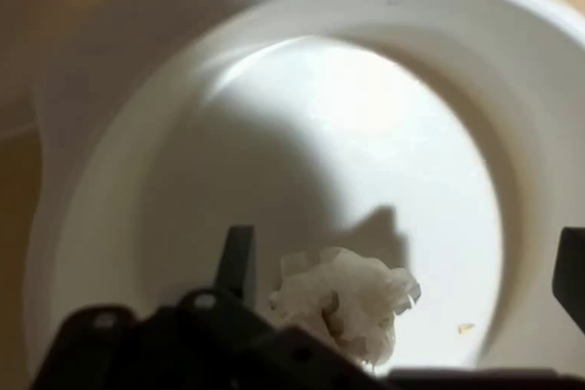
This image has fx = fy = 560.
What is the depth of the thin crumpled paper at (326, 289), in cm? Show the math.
Real span: about 5.4 cm
Edge pixels: (280, 267), (395, 323)
Span in pixels = sqrt((395 - 280)^2 + (323 - 267)^2) = 128 px
Depth = focal length * real span / span in pixels = 560 * 5.4 / 128 = 23.6 cm
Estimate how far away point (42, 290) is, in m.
0.15
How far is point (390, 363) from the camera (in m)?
0.26
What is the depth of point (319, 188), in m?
0.25
